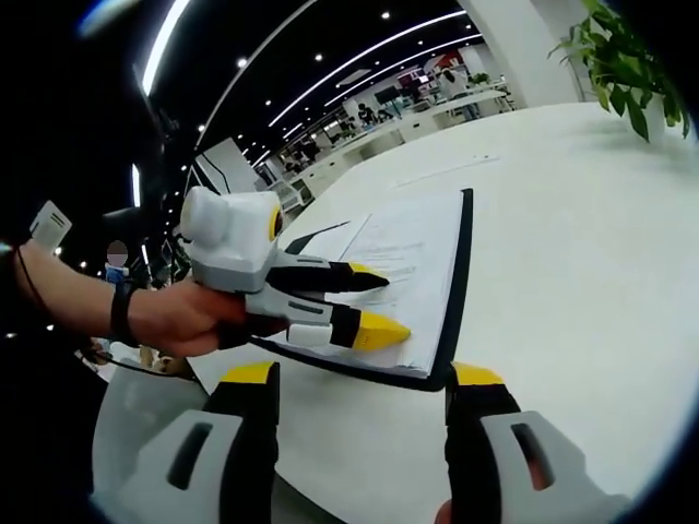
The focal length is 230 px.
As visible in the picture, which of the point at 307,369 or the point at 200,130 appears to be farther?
the point at 200,130

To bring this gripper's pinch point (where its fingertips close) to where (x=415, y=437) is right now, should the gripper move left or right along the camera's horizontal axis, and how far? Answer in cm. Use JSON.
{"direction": "right", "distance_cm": 3.6}

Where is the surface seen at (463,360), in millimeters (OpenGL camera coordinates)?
(80, -71, -153)

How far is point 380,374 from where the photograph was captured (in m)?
0.183

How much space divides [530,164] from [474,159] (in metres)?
0.150

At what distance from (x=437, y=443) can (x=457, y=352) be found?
0.243 feet

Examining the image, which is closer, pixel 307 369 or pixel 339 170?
pixel 307 369

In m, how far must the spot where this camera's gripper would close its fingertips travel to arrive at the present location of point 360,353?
0.075

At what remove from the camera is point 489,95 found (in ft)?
5.191

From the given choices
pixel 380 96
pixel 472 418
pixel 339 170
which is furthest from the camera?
pixel 380 96

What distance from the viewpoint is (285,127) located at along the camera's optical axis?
469.4 centimetres

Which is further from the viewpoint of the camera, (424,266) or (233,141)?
(233,141)

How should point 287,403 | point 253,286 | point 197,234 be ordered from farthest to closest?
point 287,403 → point 253,286 → point 197,234

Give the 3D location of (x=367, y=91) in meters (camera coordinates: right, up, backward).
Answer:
(0.250, 4.624, -4.770)

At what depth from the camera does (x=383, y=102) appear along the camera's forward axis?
4686 mm

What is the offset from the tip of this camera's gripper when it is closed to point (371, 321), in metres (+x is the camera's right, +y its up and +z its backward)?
(0.007, 0.020, -0.051)

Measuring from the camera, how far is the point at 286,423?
184 millimetres

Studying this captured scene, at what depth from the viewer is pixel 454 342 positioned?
0.554 feet

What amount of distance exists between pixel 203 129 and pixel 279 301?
14.904 feet

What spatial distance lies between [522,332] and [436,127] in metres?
2.357

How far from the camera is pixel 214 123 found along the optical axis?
322.7cm

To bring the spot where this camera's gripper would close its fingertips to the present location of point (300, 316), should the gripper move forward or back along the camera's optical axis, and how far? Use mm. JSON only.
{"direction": "forward", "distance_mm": 34}

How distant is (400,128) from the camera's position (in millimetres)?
2077

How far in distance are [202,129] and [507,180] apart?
456.6cm

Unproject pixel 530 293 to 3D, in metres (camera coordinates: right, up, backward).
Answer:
(0.147, -0.022, -0.157)

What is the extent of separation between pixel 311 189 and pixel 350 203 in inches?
100.37

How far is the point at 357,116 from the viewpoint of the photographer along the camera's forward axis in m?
4.984
